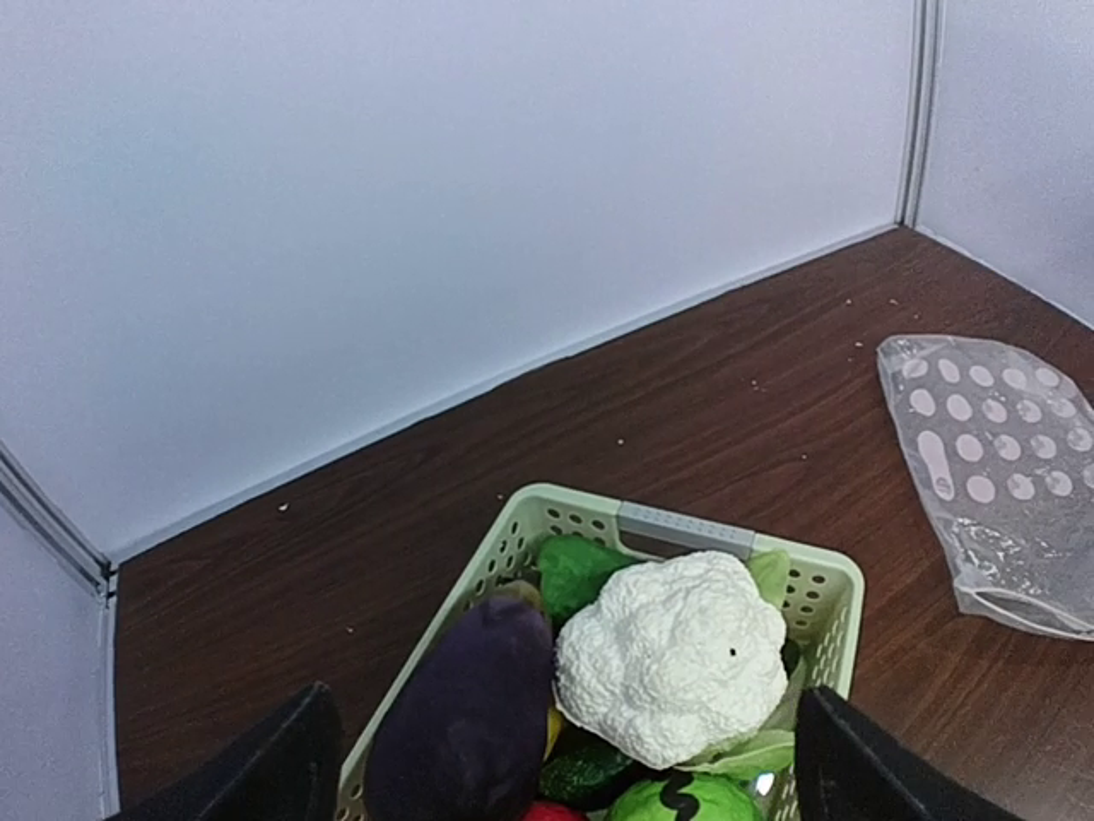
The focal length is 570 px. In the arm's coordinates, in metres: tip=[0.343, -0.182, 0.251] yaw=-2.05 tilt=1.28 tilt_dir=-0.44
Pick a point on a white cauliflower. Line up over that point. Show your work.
White cauliflower: pixel (670, 666)
Where the gripper would land: below the image
Offset right in the image: about 0.027 m
Offset up in the image: about 0.068 m
Image right, in the arm's axes = (cos(yaw), sin(yaw)) = (cos(-2.05), sin(-2.05)) = (-0.461, -0.887)
Image up, in the arm's axes = (-sin(yaw), cos(yaw)) = (0.887, -0.461)
Move = offset right * image right + offset up * image up = 0.027 * (-0.461, -0.887) + 0.068 * (0.887, -0.461) = (0.048, -0.055) m
Goal = tip + move = (0.343, -0.182) + (0.048, -0.055) = (0.391, -0.237) m
Length of the move = sqrt(0.048^2 + (-0.055)^2) = 0.073 m
Lined up before moving (within 0.02 m)? 0.073 >= 0.02, so no
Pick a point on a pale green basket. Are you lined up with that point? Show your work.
Pale green basket: pixel (823, 608)
Where the gripper would land: below the image
Offset right in the image: about 0.123 m
Offset up in the image: about 0.120 m
Image right, in the arm's axes = (cos(yaw), sin(yaw)) = (cos(-2.05), sin(-2.05)) = (-0.461, -0.887)
Image up, in the arm's axes = (-sin(yaw), cos(yaw)) = (0.887, -0.461)
Move = offset right * image right + offset up * image up = 0.123 * (-0.461, -0.887) + 0.120 * (0.887, -0.461) = (0.050, -0.164) m
Goal = tip + move = (0.343, -0.182) + (0.050, -0.164) = (0.393, -0.346) m
Length of the move = sqrt(0.050^2 + (-0.164)^2) = 0.171 m
Lined up (within 0.02 m)? 0.171 >= 0.02, so no
